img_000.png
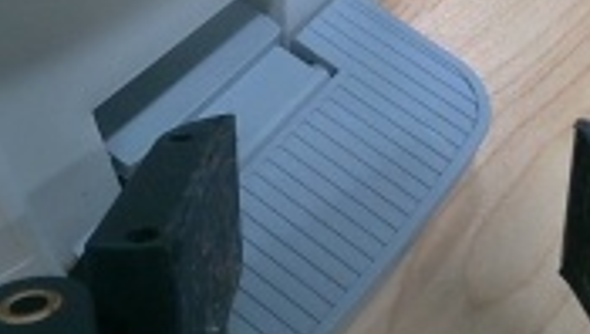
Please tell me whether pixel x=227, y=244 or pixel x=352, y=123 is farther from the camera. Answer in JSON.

{"estimate": "pixel x=352, y=123"}

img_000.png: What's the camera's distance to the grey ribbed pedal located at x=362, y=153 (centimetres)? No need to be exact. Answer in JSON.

{"estimate_cm": 12}

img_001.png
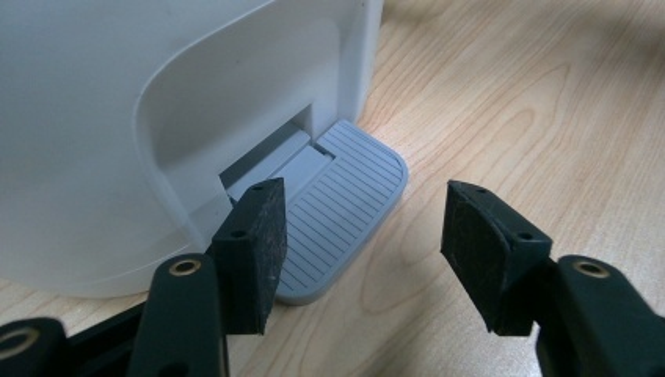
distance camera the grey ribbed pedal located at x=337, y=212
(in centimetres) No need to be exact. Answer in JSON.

{"estimate_cm": 12}

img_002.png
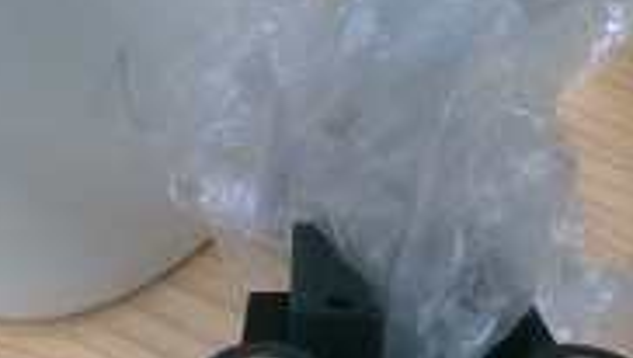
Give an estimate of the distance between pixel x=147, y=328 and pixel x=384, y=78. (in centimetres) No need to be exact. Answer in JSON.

{"estimate_cm": 10}

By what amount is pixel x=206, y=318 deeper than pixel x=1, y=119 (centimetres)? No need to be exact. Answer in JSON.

{"estimate_cm": 5}

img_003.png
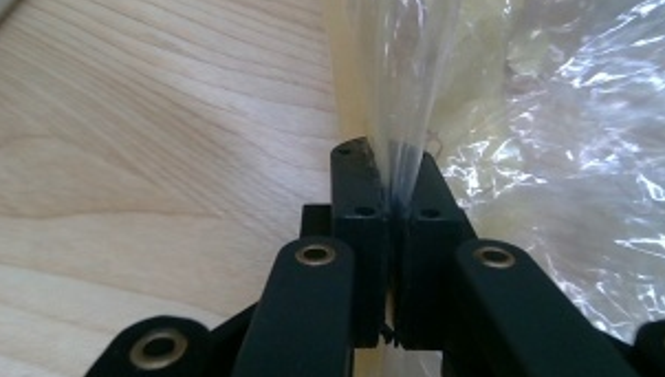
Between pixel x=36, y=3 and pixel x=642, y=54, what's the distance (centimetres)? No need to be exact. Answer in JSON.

{"estimate_cm": 19}

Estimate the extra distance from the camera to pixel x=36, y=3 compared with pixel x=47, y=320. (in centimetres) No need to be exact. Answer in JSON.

{"estimate_cm": 4}

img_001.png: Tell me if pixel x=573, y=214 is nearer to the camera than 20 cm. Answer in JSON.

{"estimate": true}

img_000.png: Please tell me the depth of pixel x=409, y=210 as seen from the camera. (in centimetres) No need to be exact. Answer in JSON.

{"estimate_cm": 12}

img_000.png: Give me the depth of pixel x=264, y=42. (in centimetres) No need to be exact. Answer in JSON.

{"estimate_cm": 13}

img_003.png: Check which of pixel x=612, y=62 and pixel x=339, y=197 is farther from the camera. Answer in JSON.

{"estimate": "pixel x=612, y=62"}

